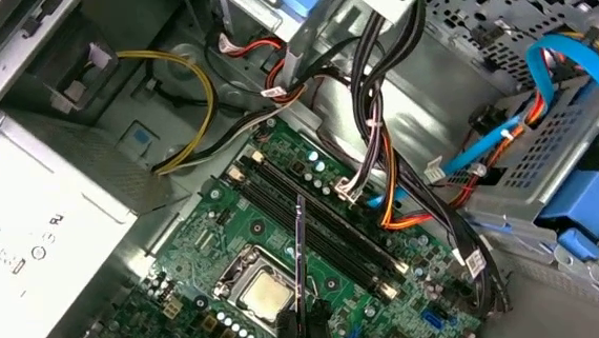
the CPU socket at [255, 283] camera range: 33 cm
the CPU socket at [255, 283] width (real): 6 cm
